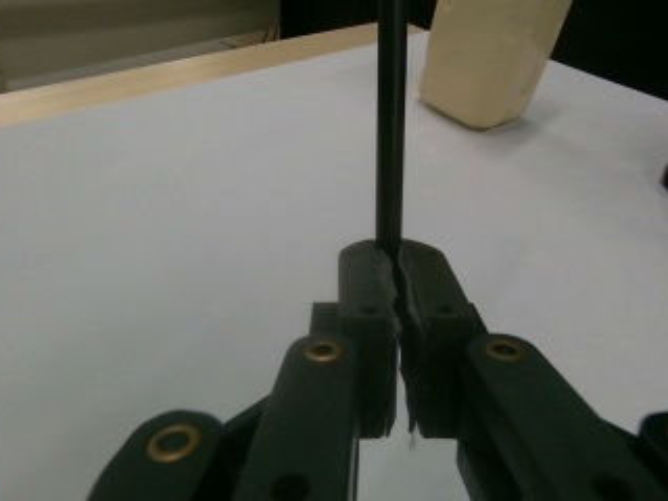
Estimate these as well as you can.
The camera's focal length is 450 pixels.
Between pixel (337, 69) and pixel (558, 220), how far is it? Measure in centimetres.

about 25.8 cm

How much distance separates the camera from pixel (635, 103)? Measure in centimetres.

about 46.9 cm

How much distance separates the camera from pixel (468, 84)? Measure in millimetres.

about 354 mm

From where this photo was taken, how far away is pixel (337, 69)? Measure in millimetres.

about 441 mm

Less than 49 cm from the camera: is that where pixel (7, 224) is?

yep

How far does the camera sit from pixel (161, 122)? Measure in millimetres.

about 327 mm

